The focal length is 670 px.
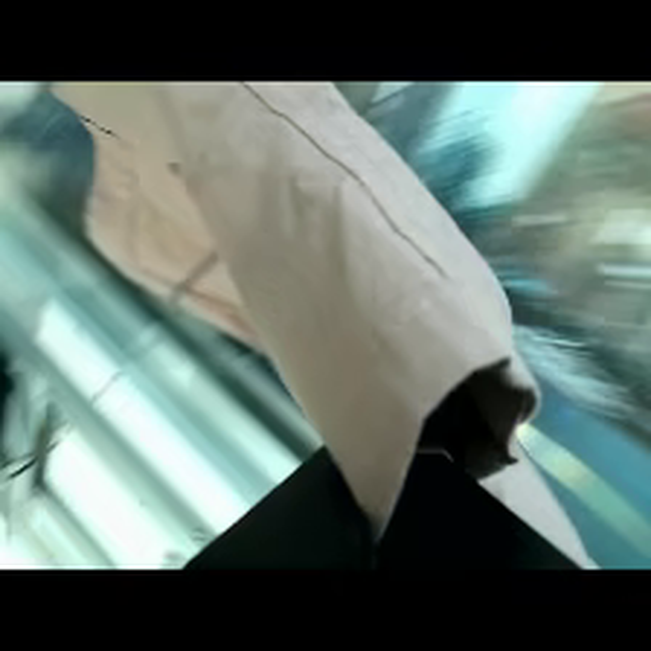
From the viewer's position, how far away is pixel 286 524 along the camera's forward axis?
111 millimetres

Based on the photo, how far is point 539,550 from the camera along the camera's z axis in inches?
4.06

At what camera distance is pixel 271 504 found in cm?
11.8

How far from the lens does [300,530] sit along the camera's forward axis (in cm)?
10.8
